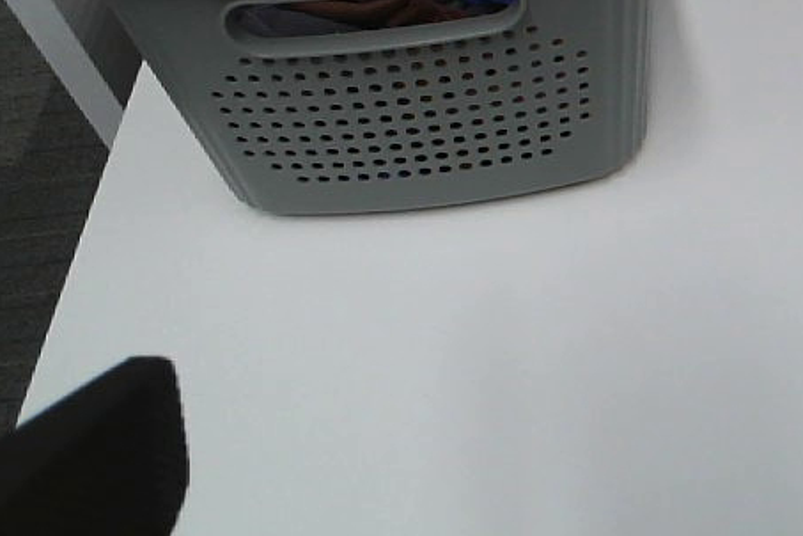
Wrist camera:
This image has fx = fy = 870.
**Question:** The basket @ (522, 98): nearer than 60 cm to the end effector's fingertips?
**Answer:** yes

